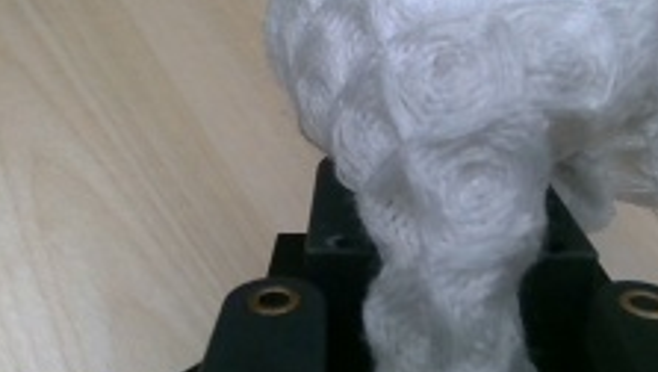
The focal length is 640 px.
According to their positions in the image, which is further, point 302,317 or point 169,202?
point 169,202

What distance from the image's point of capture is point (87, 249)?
0.496 feet

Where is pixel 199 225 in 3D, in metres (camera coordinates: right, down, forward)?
(-0.031, 0.009, 0.155)

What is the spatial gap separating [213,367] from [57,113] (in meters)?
0.124

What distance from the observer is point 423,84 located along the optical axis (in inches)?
2.70

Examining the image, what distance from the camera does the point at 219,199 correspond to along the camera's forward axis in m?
0.158

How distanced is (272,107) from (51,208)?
5.9 centimetres

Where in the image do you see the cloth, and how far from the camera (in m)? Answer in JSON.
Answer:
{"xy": [488, 63], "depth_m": 0.067}

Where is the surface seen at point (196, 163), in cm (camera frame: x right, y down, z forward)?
(-3.3, -0.6, 16.2)

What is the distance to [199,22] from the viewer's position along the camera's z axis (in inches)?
7.14

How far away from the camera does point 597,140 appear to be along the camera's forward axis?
0.071 m

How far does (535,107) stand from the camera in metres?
0.067

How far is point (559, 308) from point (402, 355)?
0.77 inches

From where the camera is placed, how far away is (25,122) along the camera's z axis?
16.5 cm

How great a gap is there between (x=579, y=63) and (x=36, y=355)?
12.6 cm

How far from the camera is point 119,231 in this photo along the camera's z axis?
15.4cm

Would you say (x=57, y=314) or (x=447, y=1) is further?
(x=57, y=314)

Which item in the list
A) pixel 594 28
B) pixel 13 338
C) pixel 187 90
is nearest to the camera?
pixel 594 28
